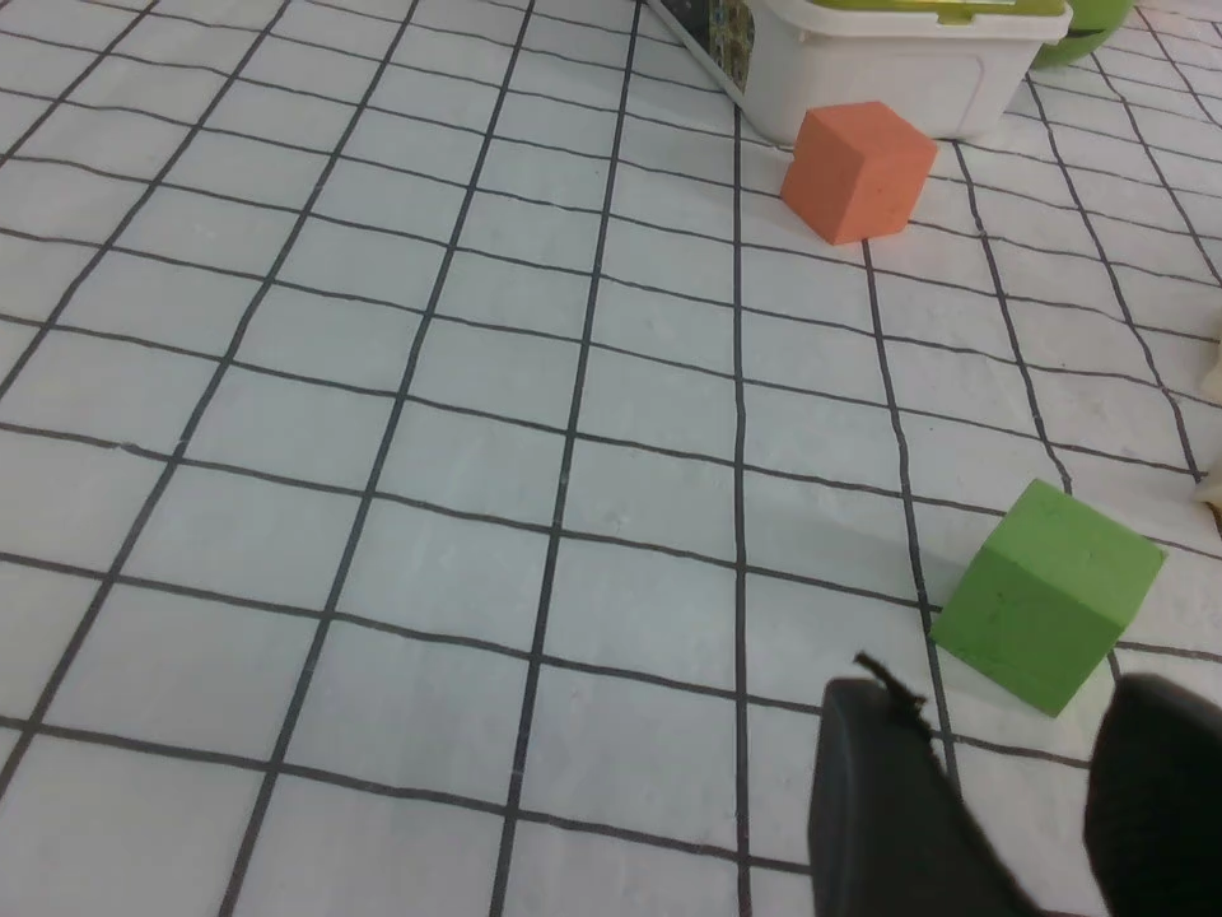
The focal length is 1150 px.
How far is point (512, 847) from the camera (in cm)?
22.5
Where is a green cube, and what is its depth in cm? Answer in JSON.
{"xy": [1060, 575], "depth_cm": 26.1}
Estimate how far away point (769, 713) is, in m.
0.26
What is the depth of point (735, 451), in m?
0.33
